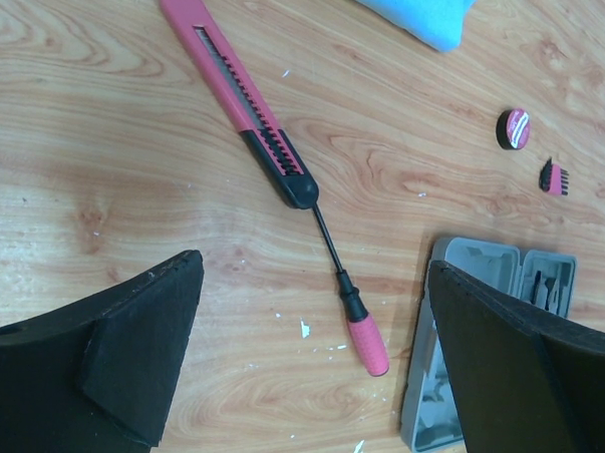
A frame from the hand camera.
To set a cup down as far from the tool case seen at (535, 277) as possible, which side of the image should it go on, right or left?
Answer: Left.
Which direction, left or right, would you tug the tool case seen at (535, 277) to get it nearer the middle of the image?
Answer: Left.
